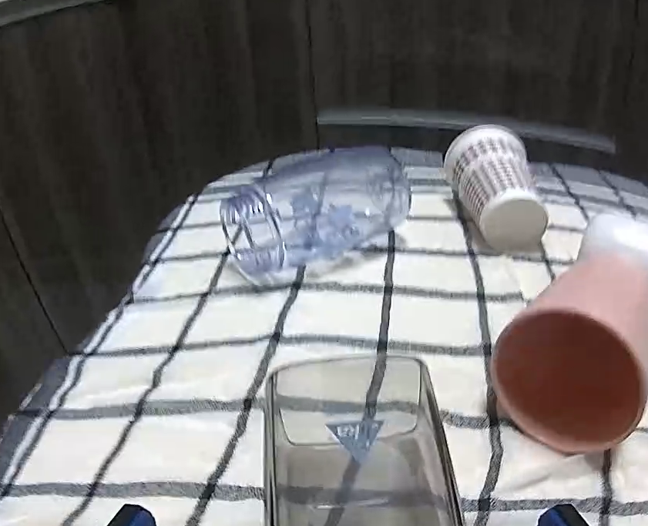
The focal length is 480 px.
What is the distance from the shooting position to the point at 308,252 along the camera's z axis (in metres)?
0.32

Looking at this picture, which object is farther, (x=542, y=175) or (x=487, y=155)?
(x=542, y=175)

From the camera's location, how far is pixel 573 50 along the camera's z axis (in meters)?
0.73

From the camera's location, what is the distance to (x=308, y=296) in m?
0.31

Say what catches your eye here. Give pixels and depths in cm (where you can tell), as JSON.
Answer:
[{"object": "pink cup", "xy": [580, 359], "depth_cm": 18.9}, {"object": "patterned paper cup", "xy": [495, 185], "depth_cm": 32.9}, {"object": "clear jar", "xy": [314, 216]}, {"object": "clear square glass cup", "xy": [364, 497]}]

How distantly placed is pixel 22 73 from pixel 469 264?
726mm

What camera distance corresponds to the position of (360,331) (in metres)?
0.27

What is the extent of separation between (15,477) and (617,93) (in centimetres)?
101.2

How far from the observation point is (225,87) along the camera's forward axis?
3.000ft

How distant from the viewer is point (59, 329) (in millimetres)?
748

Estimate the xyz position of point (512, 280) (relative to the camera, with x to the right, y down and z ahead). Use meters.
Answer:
(0.130, 0.008, 0.311)

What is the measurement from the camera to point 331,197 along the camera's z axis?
0.31 metres

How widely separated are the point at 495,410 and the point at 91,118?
87.1 centimetres

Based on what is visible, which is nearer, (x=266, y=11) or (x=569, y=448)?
(x=569, y=448)

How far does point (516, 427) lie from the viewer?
0.20 m

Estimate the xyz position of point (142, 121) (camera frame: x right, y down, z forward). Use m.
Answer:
(-0.401, -0.335, 0.981)

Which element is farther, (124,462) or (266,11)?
(266,11)

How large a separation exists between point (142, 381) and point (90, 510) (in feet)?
0.28
